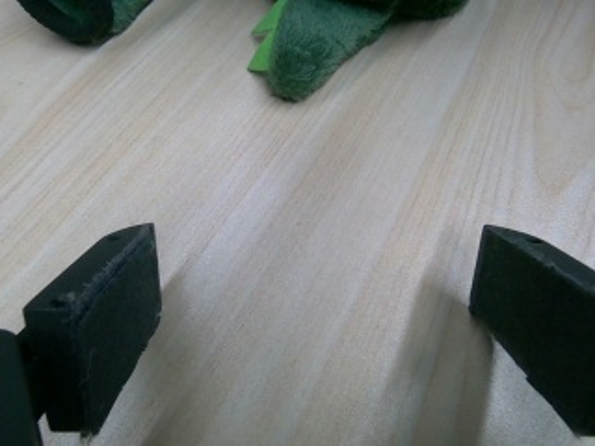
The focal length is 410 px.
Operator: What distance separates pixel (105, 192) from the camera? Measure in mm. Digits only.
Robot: 118
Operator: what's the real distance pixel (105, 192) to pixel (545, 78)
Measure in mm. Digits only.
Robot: 155
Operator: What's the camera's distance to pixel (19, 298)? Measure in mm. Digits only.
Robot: 102
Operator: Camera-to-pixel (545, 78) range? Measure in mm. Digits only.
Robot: 147
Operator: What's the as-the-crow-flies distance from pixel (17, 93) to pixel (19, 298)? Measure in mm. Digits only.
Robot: 76
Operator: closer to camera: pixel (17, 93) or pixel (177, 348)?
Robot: pixel (177, 348)
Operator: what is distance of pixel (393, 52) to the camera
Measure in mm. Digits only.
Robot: 150
